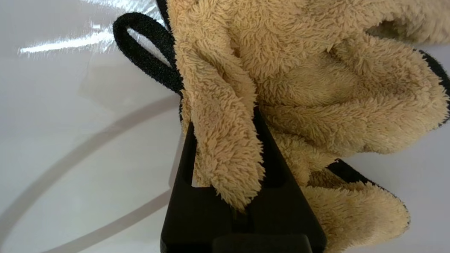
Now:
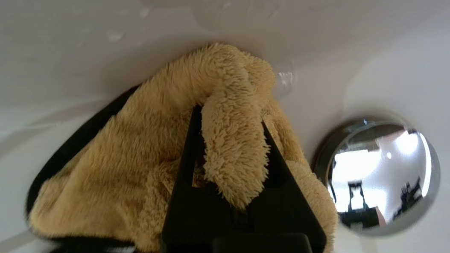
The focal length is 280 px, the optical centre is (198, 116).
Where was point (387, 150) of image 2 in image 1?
out of view
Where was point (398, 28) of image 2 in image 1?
out of view
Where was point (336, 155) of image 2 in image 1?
out of view
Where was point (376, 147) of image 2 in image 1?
out of view
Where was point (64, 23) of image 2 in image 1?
out of view
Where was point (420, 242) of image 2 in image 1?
out of view
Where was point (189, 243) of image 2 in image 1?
on the gripper
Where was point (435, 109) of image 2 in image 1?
out of view
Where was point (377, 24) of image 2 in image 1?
out of view
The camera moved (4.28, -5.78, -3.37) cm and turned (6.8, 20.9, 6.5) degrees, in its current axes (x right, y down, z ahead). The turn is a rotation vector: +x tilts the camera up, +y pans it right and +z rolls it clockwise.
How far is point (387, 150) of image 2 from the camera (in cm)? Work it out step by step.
In image 1: out of view, so can't triangulate
Depth ≈ 16.5 cm
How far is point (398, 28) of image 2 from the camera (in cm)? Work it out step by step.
In image 1: out of view, so can't triangulate
Depth ≈ 15.4 cm
